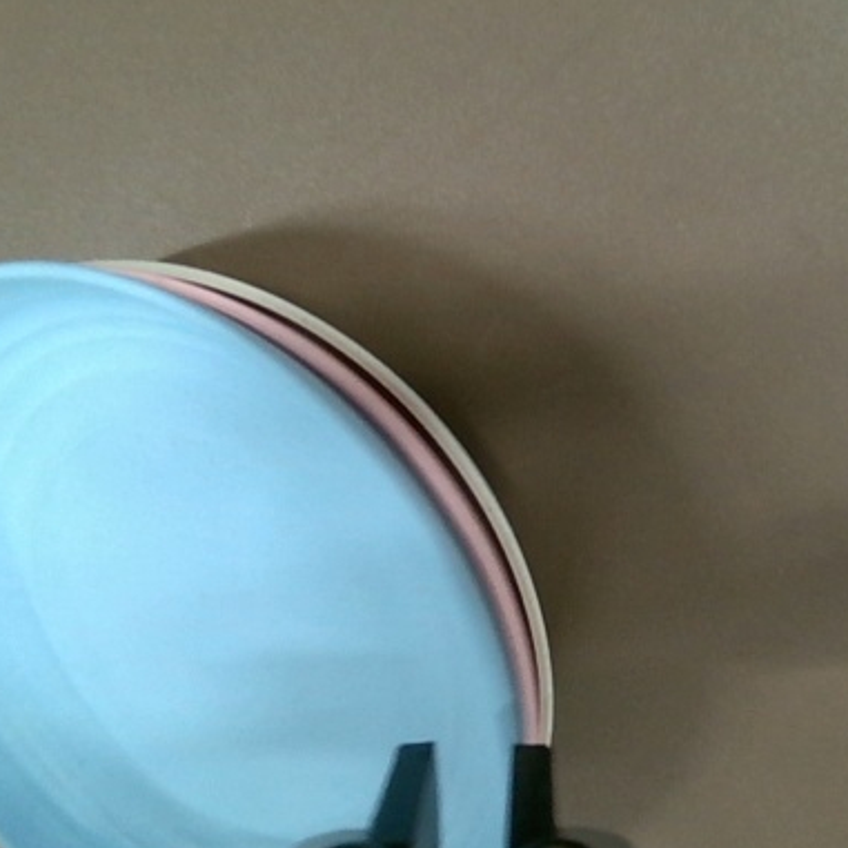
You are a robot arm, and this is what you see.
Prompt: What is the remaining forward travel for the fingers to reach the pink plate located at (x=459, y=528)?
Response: About 0.008 metres, forward only.

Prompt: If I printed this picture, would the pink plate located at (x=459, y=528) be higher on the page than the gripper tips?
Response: Yes.

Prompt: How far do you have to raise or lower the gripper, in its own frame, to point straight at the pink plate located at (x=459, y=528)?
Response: It's 0.050 metres up in the gripper's frame.

